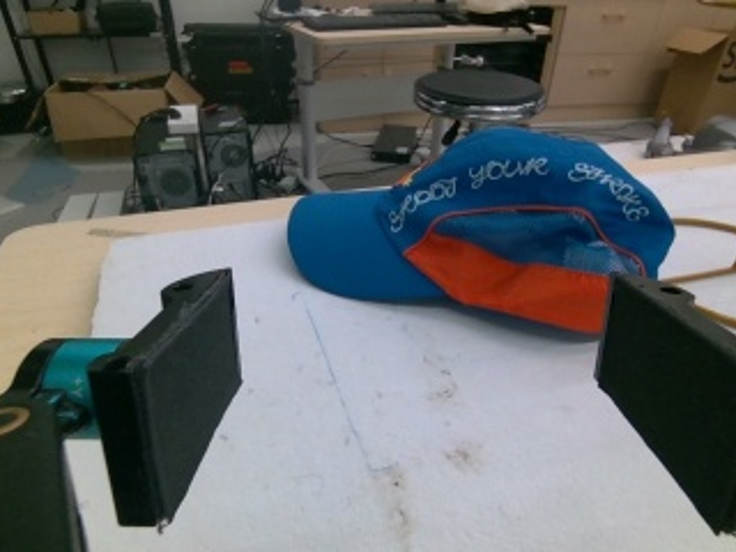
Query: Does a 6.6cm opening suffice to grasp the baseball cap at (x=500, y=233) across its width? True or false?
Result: false
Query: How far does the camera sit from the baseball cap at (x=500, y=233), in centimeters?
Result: Roughly 31.5cm from the viewpoint.
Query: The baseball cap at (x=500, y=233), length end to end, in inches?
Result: around 9.8in
